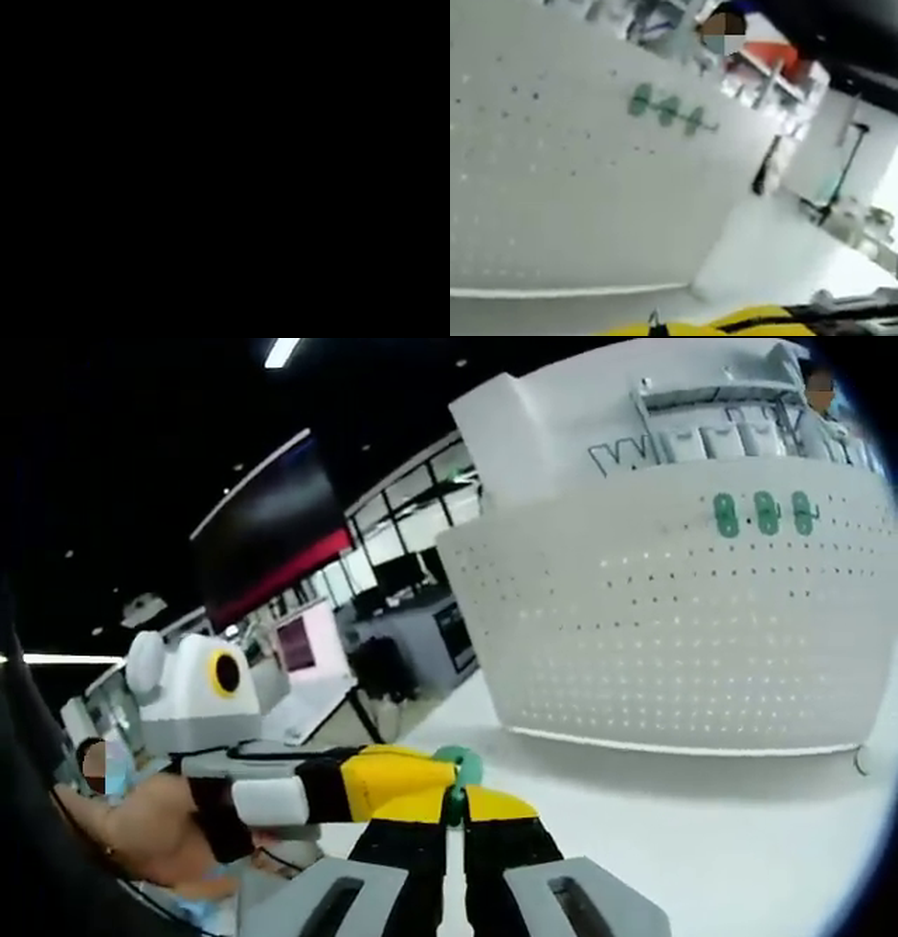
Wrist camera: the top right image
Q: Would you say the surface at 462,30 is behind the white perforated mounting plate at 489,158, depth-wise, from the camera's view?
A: No
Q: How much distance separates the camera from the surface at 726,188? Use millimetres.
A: Roughly 607mm
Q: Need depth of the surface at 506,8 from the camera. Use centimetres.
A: Roughly 26.5cm
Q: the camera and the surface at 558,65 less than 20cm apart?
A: No
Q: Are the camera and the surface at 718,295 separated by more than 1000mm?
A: No
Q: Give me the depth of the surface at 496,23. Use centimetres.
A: Roughly 26.6cm
